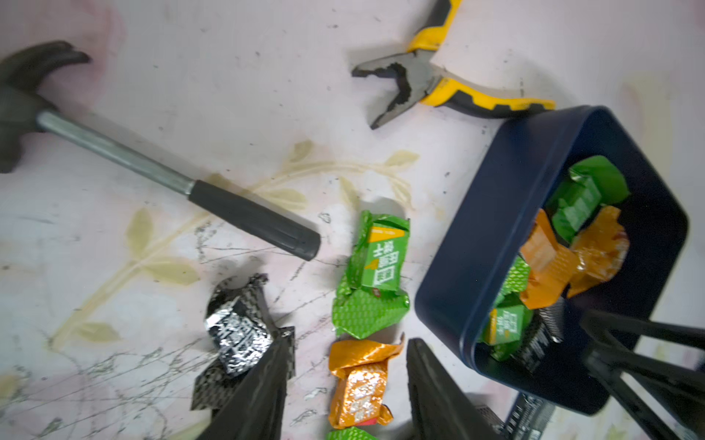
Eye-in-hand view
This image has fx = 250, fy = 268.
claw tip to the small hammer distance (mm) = 82
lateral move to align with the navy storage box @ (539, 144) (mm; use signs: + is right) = 132
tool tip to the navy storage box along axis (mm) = 109
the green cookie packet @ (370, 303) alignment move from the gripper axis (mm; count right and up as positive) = [16, -40]
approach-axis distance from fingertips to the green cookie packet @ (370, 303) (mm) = 64
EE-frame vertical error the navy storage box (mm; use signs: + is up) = 52
